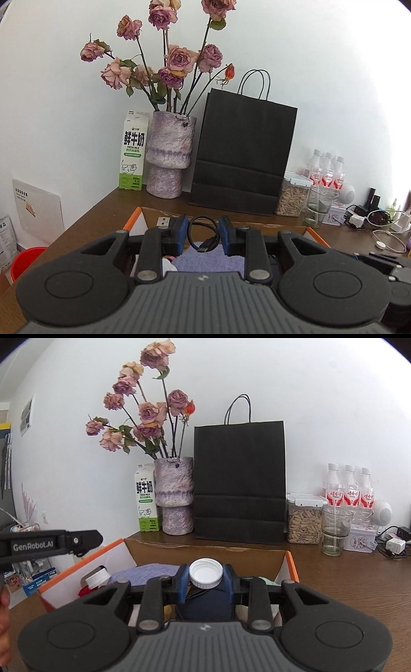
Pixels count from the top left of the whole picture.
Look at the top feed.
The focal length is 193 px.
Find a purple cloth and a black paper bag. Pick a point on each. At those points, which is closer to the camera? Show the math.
Purple cloth: pixel (206, 259), depth ≈ 22.0 cm
Black paper bag: pixel (244, 159), depth ≈ 51.3 cm
Compare the depths: 22.0 < 51.3
Closer: purple cloth
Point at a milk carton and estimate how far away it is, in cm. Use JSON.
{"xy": [133, 154], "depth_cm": 52.7}
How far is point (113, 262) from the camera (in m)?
0.063
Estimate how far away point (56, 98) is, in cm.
56.9
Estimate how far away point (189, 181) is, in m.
0.614
